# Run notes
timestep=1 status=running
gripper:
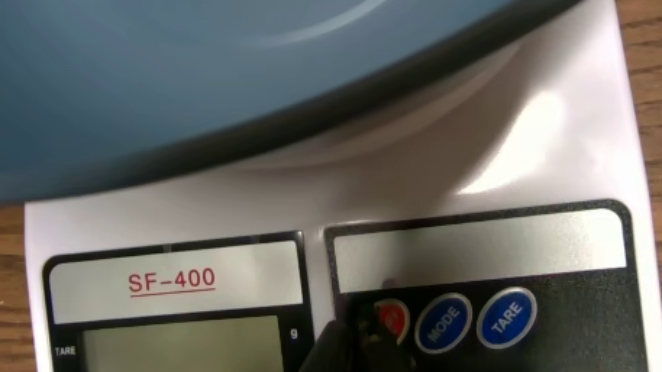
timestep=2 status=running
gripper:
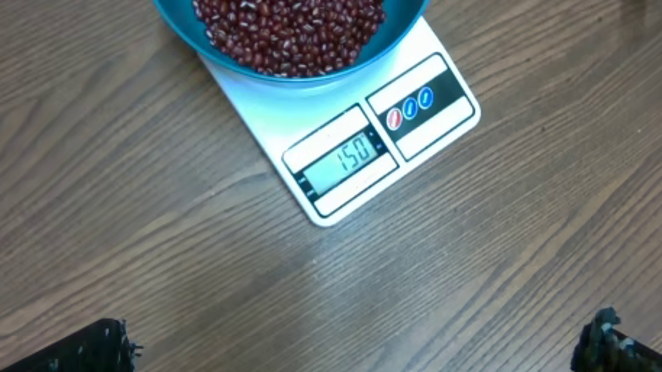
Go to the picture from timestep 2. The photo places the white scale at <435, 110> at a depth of 34 centimeters.
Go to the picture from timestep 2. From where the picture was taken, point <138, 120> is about 34 centimeters away.
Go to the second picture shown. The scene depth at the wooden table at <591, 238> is 36 centimeters.
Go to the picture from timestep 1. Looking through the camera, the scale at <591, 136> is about 10 centimeters away.
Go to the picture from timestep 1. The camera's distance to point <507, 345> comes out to 10 centimeters.
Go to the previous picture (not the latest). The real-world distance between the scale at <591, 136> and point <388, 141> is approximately 5 centimeters.
